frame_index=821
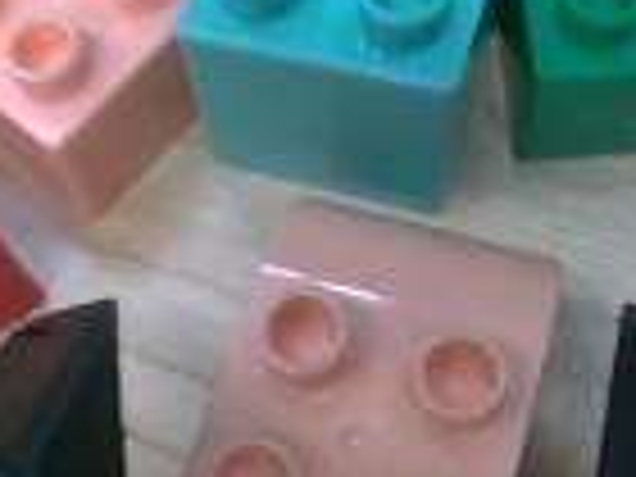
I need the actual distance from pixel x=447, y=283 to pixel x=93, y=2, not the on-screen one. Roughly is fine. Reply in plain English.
They're about 6 cm apart.
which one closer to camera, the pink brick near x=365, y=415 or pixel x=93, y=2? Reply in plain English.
The pink brick near x=365, y=415 is in front.
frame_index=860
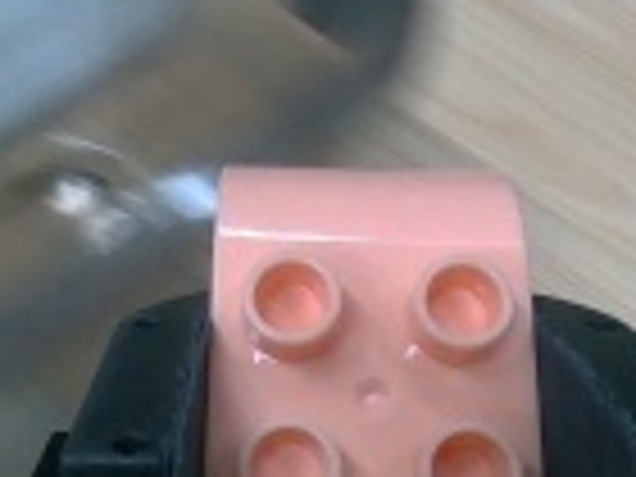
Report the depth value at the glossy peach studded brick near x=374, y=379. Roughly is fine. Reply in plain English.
About 10 cm from the camera.
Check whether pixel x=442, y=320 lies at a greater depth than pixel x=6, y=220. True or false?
false
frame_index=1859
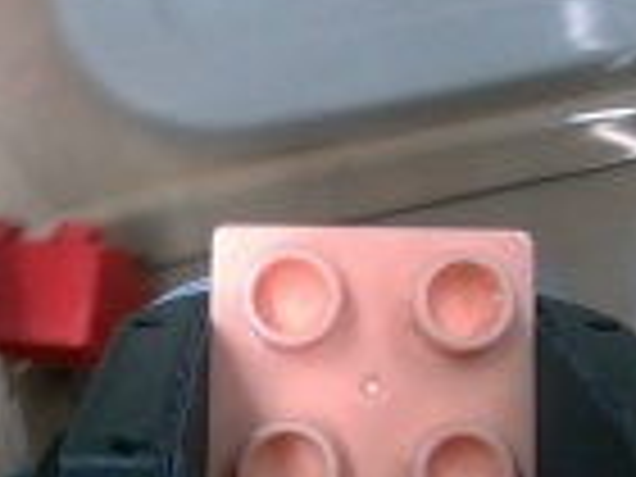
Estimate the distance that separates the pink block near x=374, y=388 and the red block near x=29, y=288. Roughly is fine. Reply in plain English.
I get 9 cm.
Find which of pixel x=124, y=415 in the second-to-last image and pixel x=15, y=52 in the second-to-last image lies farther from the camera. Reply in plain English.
pixel x=15, y=52 in the second-to-last image
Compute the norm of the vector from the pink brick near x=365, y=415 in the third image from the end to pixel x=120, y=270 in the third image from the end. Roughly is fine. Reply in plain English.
Looks like 5 cm.
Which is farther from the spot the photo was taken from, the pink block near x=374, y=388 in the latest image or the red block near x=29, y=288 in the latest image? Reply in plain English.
That would be the red block.
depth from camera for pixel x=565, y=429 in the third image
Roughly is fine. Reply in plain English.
Pixel x=565, y=429 in the third image sits about 9 cm away.
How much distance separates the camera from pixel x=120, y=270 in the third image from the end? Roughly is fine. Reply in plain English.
Somewhere near 13 cm.
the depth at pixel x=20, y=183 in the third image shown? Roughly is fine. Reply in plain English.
Roughly 22 cm.
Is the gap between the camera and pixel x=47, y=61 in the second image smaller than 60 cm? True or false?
true
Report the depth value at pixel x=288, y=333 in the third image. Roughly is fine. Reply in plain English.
Maybe 11 cm.
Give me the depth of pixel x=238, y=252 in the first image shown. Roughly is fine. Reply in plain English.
Depth: 13 cm.
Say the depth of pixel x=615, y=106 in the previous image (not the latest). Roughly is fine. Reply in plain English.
Pixel x=615, y=106 in the previous image (not the latest) sits about 37 cm away.
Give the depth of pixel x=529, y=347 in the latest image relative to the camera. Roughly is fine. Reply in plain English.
I'd estimate 11 cm.
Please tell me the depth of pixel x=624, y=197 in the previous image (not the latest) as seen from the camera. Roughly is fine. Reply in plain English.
Close to 34 cm.
